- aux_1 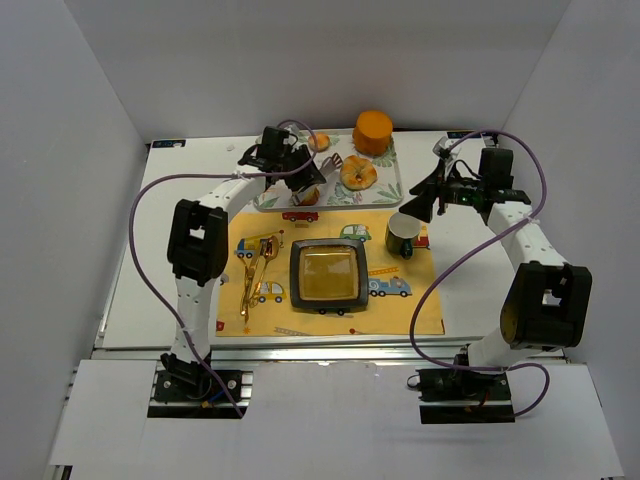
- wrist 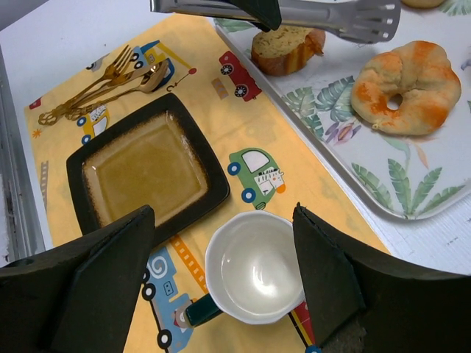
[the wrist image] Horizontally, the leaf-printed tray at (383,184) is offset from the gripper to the right.
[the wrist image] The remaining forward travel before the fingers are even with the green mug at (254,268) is 0.6 in.
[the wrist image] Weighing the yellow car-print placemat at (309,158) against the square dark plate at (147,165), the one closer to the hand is the yellow car-print placemat.
